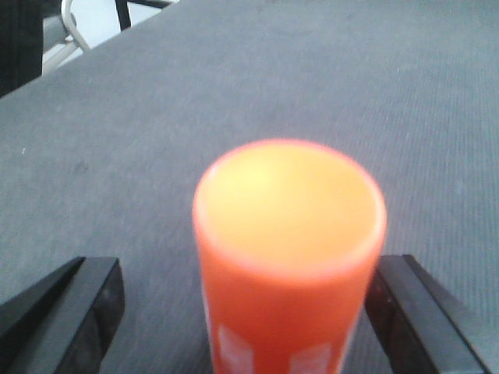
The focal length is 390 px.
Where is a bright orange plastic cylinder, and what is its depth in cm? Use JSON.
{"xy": [288, 258], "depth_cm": 6.8}
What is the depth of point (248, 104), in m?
0.281
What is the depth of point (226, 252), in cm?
7.0
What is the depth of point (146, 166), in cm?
22.8
